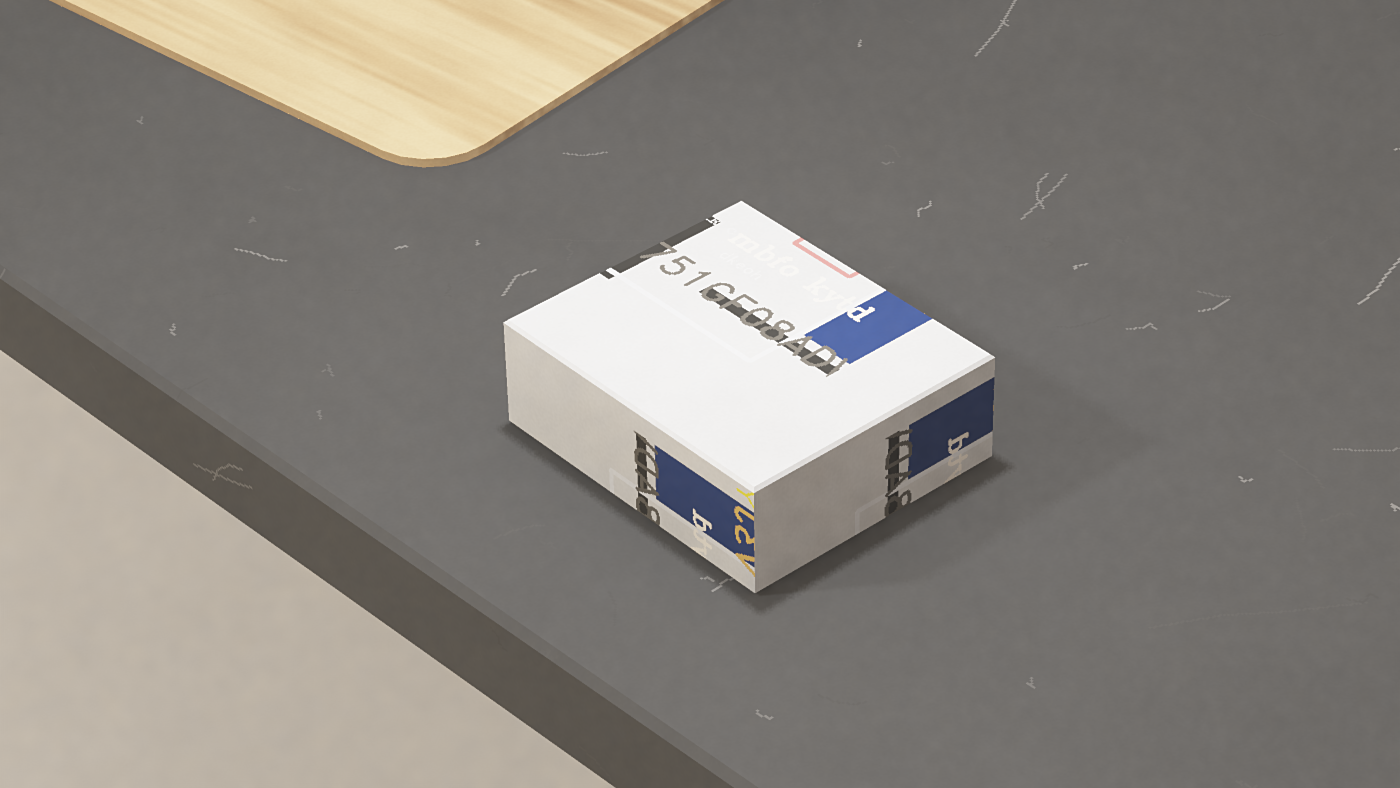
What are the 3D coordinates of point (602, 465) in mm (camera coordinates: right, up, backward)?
(-21, -16, -872)

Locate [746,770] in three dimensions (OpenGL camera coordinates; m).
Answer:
(0.009, -0.076, -0.802)

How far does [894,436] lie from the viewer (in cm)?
85.3

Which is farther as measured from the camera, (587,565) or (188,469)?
(188,469)

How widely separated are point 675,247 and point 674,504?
0.072m

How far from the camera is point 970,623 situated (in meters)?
0.837

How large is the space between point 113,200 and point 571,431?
0.519 feet

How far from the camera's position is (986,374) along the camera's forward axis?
34.10 inches

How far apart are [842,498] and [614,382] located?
5.5 cm

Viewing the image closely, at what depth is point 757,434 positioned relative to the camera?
843 mm

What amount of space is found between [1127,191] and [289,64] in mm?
216

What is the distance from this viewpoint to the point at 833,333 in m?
0.872

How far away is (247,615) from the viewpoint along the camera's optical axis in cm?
182.7

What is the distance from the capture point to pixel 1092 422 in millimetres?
892

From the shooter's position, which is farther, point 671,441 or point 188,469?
point 188,469

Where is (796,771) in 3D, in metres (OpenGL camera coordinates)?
(0.019, -0.076, -0.801)

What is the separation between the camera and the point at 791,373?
86.1cm

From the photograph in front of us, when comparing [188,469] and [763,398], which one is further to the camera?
[188,469]

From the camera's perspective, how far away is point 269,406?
90.2cm

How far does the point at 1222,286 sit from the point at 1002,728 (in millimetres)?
166

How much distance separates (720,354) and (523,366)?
46 millimetres
